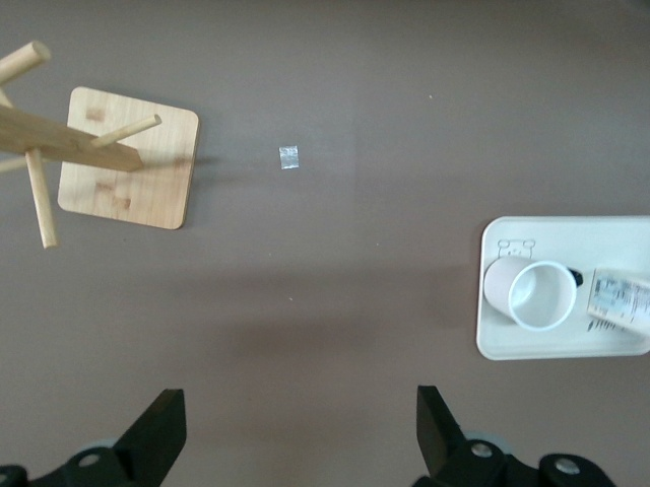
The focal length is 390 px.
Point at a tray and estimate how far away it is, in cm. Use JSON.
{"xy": [583, 242], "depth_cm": 60.2}
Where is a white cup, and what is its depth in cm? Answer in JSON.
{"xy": [533, 291], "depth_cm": 60.4}
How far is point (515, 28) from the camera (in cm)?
55.2
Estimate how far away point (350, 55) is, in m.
0.535
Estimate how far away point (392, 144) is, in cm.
55.5
